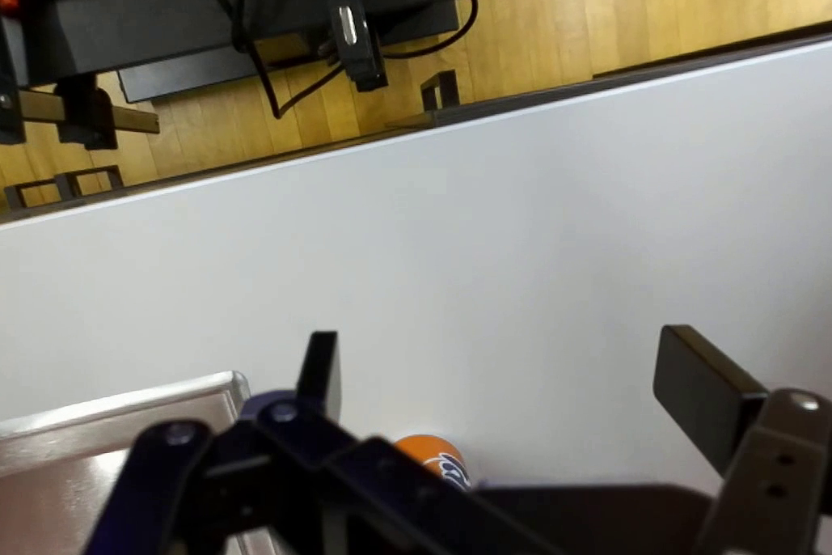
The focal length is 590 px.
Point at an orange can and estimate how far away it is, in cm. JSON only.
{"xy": [433, 451], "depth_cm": 35.1}
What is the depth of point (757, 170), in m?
0.333
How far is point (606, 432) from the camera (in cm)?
37.3
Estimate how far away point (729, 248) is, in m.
0.345
